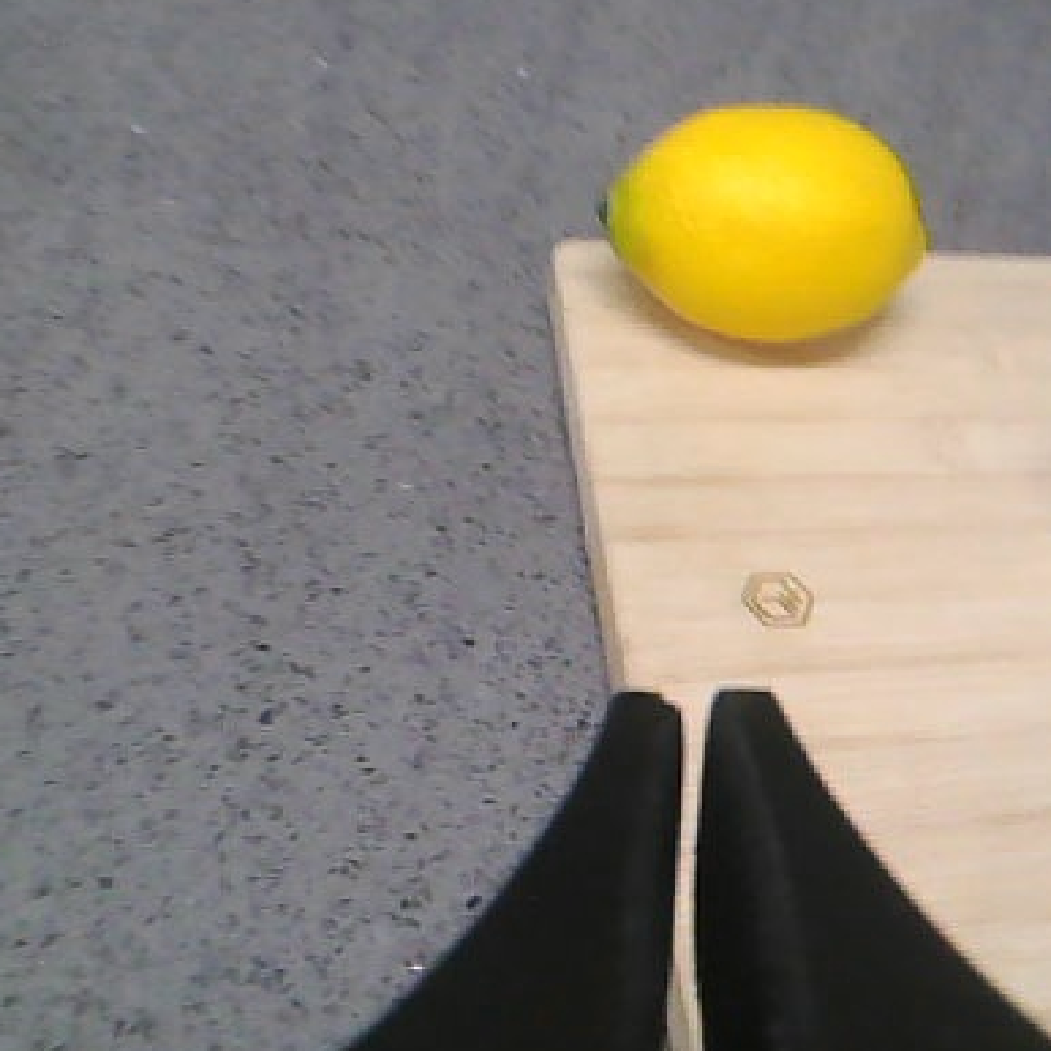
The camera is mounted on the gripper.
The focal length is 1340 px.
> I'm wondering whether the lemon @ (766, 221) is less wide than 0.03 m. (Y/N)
N
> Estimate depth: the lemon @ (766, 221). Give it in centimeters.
34.6 cm
